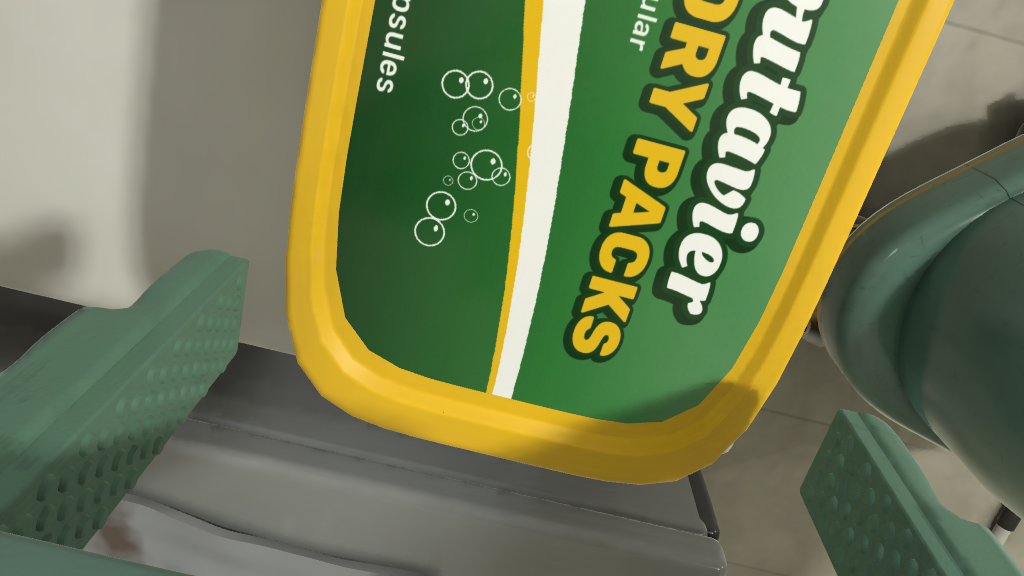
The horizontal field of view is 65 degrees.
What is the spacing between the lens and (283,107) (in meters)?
0.274

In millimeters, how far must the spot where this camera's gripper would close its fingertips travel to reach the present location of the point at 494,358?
25

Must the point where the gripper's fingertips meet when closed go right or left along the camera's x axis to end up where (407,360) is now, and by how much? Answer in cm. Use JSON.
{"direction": "left", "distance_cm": 2.7}

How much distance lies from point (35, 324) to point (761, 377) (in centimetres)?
34.5

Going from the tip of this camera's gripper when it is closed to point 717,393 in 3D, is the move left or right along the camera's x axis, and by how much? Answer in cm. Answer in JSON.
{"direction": "right", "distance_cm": 4.0}

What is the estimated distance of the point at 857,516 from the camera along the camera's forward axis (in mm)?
134

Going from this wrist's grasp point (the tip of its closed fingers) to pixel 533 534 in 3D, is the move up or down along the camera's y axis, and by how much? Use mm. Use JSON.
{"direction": "down", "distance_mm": 87}

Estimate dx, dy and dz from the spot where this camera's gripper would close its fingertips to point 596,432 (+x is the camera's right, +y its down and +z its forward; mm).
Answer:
(14, 15, 30)

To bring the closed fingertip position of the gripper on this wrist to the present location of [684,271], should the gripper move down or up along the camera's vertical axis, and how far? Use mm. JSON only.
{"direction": "up", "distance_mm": 21}

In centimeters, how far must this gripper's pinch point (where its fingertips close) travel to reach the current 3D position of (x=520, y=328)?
2.2

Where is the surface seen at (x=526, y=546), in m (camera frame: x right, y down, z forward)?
(0.006, 0.110, 0.343)

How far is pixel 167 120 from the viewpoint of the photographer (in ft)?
0.909

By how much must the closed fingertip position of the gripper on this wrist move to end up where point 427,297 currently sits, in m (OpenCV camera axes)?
(-0.022, -0.015, 0.018)

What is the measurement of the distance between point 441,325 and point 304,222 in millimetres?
35

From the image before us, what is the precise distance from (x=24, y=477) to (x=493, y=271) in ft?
0.323

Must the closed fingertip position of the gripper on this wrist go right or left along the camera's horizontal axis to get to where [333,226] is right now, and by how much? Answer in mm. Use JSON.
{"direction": "left", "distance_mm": 41}

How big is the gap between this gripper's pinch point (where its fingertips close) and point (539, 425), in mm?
33

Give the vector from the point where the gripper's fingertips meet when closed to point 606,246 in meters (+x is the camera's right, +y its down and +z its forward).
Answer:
(0.015, -0.026, 0.013)

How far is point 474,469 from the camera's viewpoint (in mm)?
362

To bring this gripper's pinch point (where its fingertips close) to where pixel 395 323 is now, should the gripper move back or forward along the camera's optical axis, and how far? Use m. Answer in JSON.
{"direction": "forward", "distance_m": 0.021}
